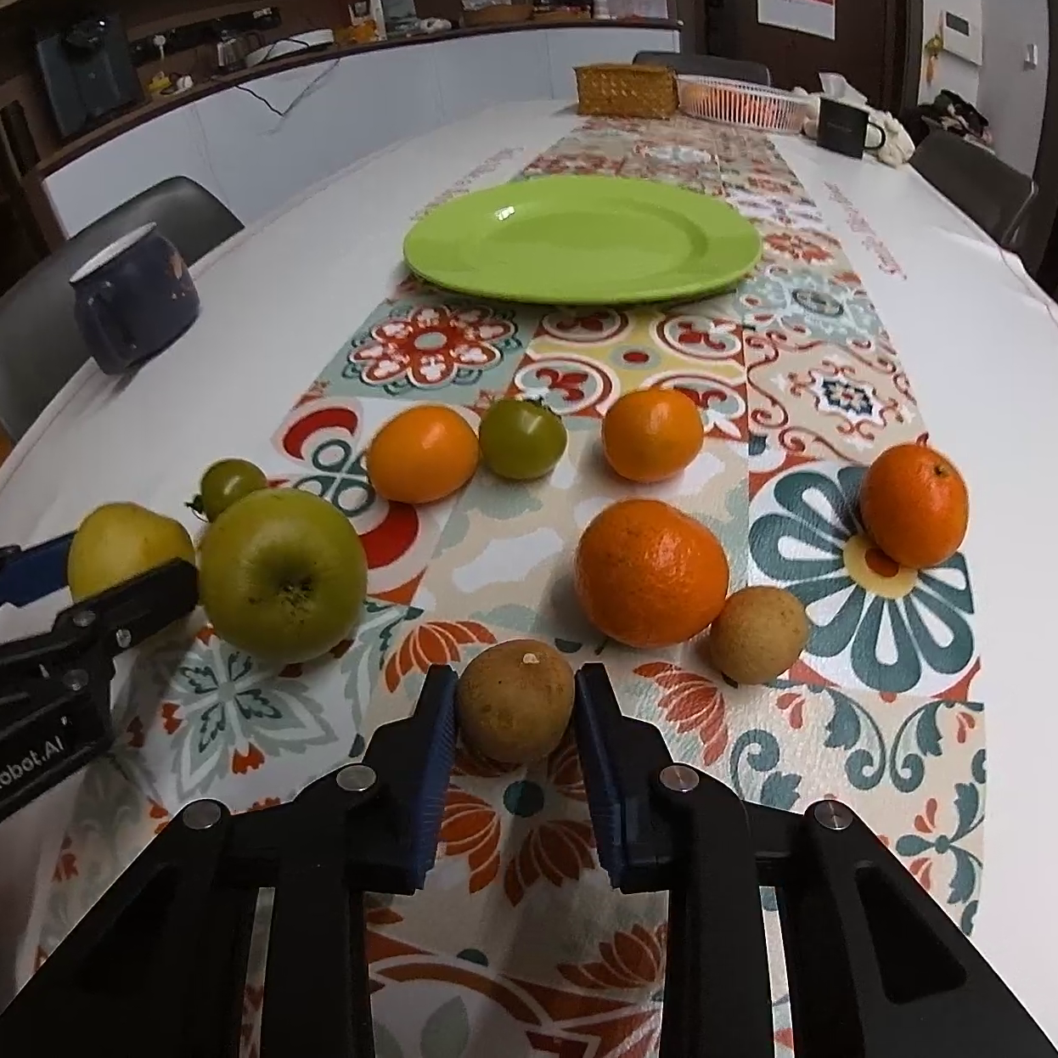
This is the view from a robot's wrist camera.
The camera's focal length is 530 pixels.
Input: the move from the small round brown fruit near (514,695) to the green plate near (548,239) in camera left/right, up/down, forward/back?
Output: 2.0 cm to the right; 21.9 cm up; 18.7 cm forward
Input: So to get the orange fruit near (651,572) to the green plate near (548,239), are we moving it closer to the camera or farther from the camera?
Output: Farther
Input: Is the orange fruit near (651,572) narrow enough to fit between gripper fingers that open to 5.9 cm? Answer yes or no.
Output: Yes
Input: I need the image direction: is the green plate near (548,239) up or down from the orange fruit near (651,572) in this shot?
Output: Up
